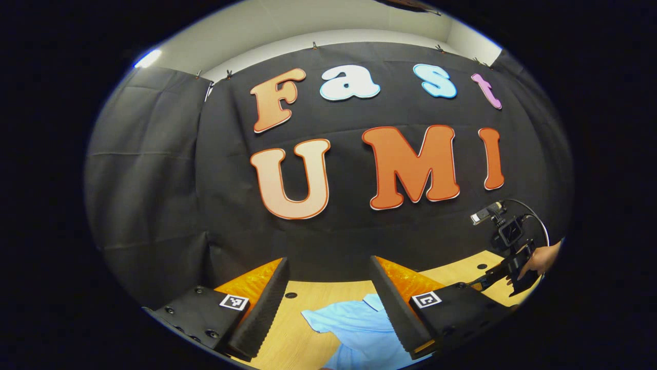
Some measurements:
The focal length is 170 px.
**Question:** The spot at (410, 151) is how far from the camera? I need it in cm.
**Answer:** 49.8

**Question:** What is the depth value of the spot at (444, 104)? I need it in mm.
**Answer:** 447

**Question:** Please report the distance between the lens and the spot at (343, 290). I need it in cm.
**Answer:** 57.5

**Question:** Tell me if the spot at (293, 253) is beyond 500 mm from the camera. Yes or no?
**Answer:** yes

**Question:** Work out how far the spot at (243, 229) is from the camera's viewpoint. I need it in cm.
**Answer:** 64.3

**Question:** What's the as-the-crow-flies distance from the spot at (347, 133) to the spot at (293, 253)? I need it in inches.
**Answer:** 23.0

